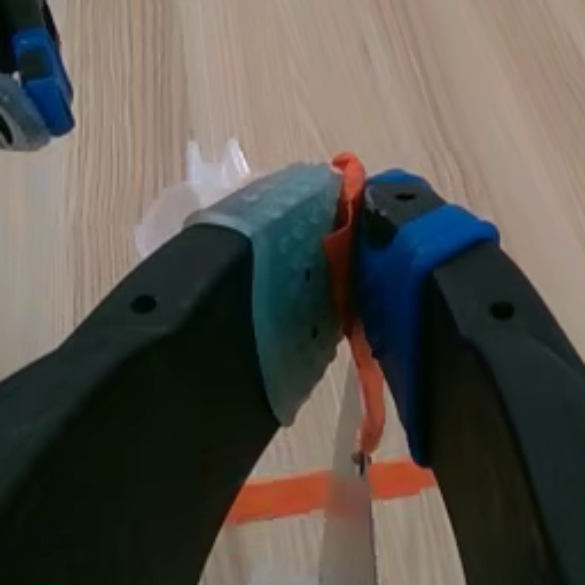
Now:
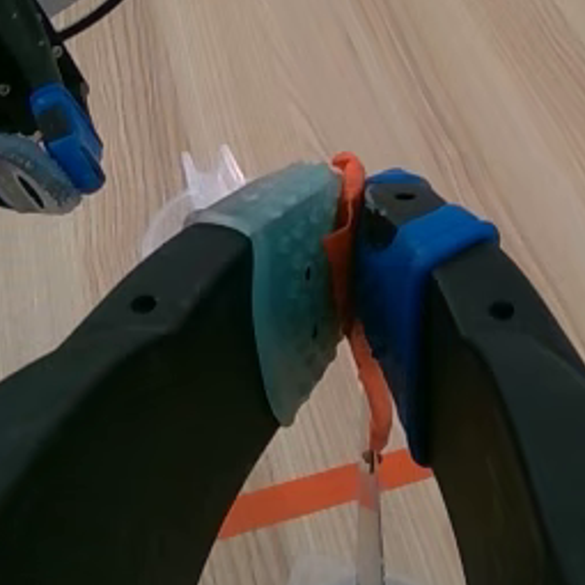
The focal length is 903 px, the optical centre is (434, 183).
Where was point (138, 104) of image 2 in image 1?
[146, 82]
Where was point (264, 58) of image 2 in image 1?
[278, 54]
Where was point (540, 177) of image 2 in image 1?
[539, 211]
